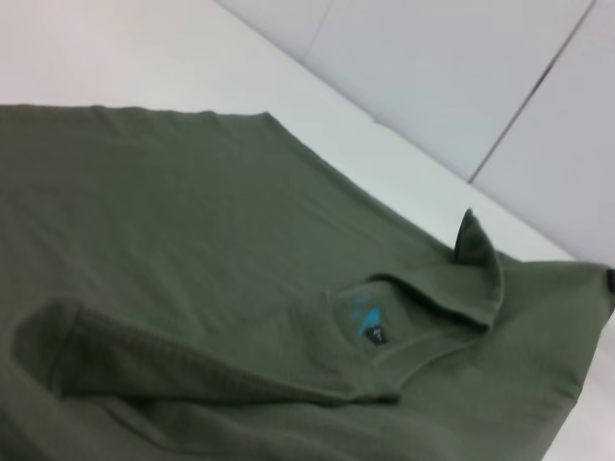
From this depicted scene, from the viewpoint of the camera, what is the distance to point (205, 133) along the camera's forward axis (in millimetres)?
565

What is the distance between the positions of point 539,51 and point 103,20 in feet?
1.95

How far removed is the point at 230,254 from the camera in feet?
1.37

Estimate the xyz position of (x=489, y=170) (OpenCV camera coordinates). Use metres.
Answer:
(0.291, -0.099, 0.909)

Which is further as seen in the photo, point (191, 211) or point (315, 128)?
point (315, 128)

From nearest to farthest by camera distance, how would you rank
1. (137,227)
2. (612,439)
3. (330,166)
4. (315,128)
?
(137,227)
(612,439)
(330,166)
(315,128)

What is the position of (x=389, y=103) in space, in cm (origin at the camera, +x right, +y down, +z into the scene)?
(14.9, -22.1, 98.7)

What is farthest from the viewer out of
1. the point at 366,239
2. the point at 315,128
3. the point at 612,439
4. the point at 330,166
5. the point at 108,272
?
the point at 315,128

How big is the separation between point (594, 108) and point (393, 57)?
0.32 m

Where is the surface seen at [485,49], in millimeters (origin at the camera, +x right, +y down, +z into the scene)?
(277, -279, 887)

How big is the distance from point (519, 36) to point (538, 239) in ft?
0.98

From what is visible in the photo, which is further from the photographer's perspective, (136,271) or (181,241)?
(181,241)

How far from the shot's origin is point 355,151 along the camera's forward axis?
2.552 feet

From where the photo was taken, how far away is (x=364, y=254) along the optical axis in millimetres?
509

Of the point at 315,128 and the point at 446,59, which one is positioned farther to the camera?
the point at 446,59

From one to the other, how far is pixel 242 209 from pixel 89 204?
126 millimetres

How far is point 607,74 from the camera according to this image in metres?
0.80

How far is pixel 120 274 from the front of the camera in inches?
13.75

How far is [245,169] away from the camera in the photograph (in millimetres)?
541

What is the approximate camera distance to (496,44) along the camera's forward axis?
0.88m

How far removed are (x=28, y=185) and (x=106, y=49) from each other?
0.31 meters

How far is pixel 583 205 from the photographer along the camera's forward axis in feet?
2.77

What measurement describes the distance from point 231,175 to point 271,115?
0.18m
